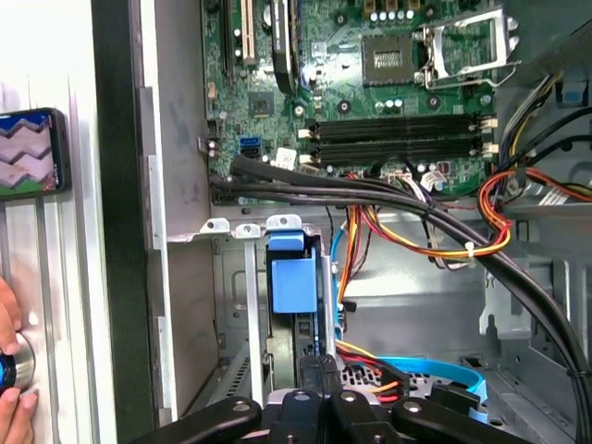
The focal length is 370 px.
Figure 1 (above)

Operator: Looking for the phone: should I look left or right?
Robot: left
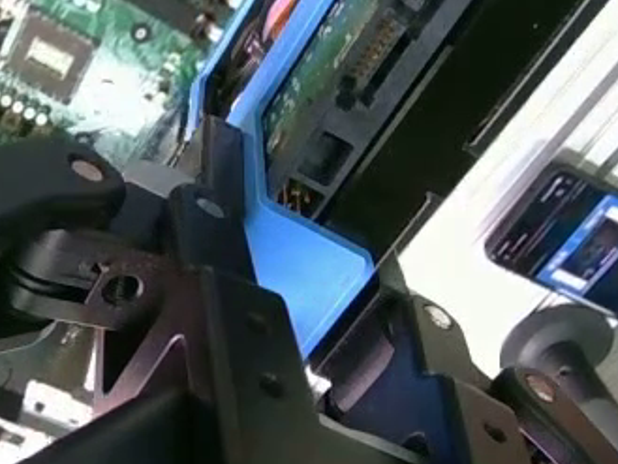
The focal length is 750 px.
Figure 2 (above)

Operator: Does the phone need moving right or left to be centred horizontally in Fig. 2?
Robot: left
